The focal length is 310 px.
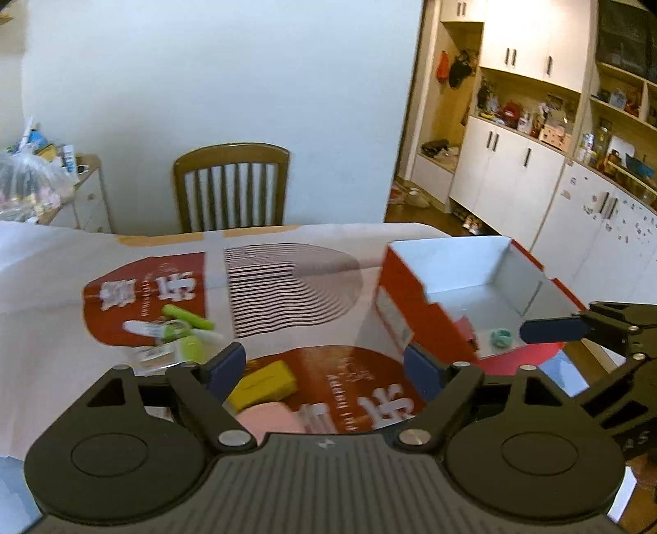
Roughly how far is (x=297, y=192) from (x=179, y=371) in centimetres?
127.5

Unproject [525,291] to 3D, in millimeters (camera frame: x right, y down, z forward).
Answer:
(365, 32, 475)

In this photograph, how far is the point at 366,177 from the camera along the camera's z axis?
137.6 centimetres

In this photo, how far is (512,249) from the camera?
497mm

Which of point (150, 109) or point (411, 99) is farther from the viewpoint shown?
point (411, 99)

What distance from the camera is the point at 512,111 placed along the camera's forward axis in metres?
2.001

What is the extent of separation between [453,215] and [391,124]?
5.842ft

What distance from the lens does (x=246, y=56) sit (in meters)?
0.890

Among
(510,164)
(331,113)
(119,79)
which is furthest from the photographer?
(510,164)

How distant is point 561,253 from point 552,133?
35.25 inches

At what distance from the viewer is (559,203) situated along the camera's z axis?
1.572m

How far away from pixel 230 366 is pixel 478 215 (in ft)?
8.663

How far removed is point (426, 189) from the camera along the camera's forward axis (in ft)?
9.634

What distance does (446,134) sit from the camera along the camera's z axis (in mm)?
2845

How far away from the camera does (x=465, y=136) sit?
228.1 cm

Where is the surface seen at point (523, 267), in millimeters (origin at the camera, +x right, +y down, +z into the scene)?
(360, -13, 476)

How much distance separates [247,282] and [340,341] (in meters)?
0.174

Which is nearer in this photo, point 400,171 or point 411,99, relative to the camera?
point 411,99

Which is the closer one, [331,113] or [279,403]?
[279,403]

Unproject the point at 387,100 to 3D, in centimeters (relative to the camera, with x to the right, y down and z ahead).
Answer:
(26.7, -75.6, 116.4)

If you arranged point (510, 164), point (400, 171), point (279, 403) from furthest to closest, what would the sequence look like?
point (400, 171)
point (510, 164)
point (279, 403)

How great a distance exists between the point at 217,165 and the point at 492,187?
2.060m

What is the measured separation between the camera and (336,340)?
1.348 feet
